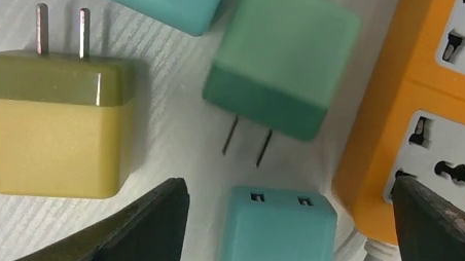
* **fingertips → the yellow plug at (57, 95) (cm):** 7.8
